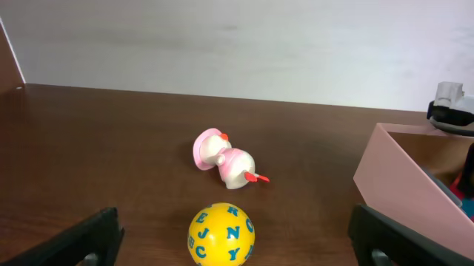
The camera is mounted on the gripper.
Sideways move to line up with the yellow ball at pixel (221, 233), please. Left by 0.6 inches
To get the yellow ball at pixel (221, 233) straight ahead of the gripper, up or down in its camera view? Down
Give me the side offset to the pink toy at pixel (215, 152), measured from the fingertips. Left by 1.3 inches
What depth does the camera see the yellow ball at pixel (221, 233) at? Approx. 8.8 inches
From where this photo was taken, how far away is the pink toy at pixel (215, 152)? Approx. 13.8 inches
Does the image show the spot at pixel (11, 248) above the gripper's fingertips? No
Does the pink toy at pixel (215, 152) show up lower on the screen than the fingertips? No
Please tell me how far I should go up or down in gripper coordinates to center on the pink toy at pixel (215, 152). Down by 4.2 inches
